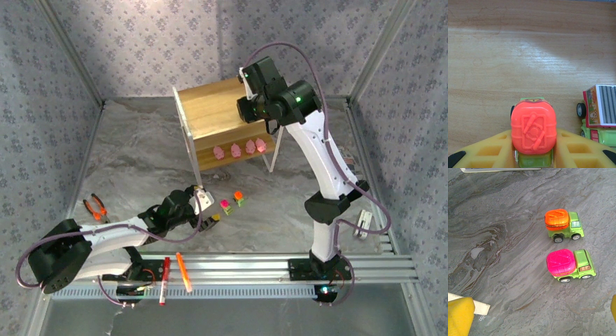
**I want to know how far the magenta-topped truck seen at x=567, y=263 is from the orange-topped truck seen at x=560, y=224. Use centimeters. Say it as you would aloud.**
Five centimetres

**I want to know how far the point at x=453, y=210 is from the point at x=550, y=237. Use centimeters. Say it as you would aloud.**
Twenty-one centimetres

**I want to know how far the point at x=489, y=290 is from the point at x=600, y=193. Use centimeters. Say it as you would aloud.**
Twenty-two centimetres

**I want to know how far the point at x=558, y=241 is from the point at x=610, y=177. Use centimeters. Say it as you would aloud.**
Sixteen centimetres

